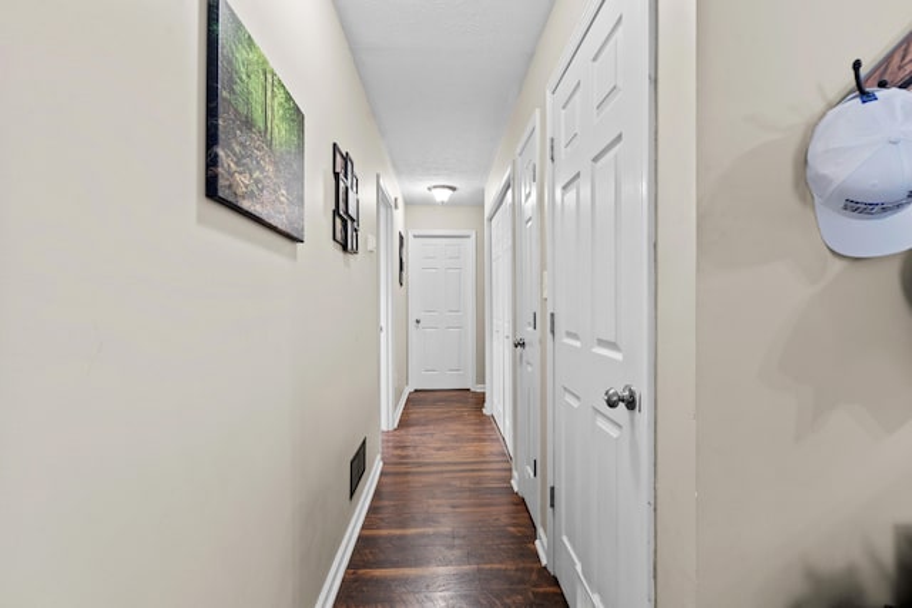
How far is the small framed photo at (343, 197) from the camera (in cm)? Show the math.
Edge pixels: (341, 176), (342, 214)
Real span ~ 16.6 cm
Span in the image = sqrt((342 - 341)**2 + (214 - 176)**2) = 38 px
Focal length ~ 450 px
Depth = focal length * real span / span in the image = 450 * 16.6 / 38 = 196.6 cm
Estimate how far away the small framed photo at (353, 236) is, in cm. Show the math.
Edge pixels: (352, 223), (350, 254)
Real span ~ 15.3 cm
Span in the image = sqrt((352 - 350)**2 + (254 - 223)**2) = 31 px
Depth = focal length * real span / span in the image = 450 * 15.3 / 31 = 222.1 cm
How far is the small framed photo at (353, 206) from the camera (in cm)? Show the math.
Edge pixels: (353, 192), (354, 224)
Real span ~ 16.4 cm
Span in the image = sqrt((354 - 353)**2 + (224 - 192)**2) = 32 px
Depth = focal length * real span / span in the image = 450 * 16.4 / 32 = 230.6 cm
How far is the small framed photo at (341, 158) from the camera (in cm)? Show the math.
Edge pixels: (336, 142), (336, 174)
Real span ~ 13.5 cm
Span in the image = 174 - 142 = 32 px
Depth = focal length * real span / span in the image = 450 * 13.5 / 32 = 189.8 cm
